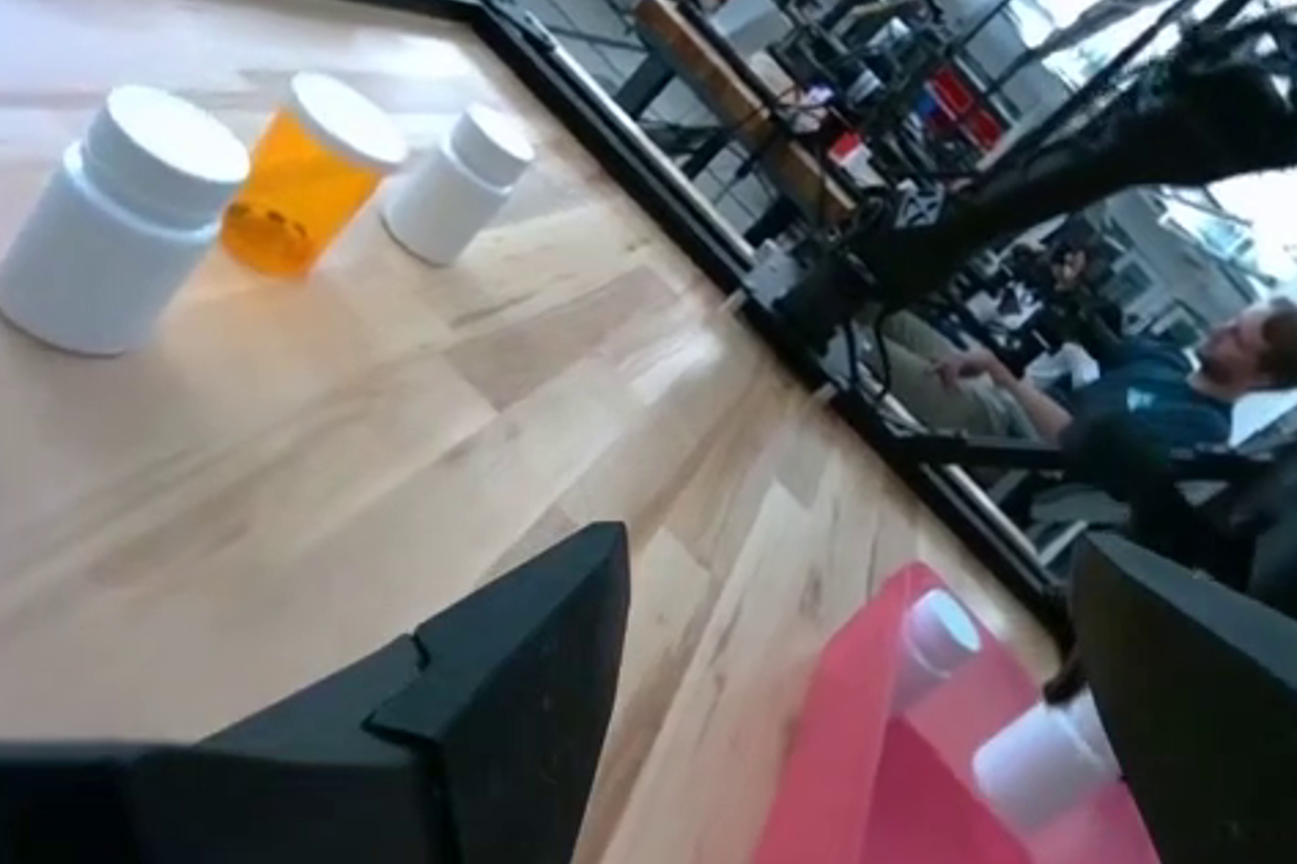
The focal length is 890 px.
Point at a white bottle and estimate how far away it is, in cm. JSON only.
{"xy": [122, 226], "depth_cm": 23.2}
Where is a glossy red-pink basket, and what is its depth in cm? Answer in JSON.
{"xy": [889, 854], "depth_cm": 38.6}
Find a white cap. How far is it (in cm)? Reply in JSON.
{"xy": [352, 127], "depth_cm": 32.0}
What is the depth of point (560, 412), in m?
0.43
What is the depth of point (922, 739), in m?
0.48
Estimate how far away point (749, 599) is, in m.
0.45
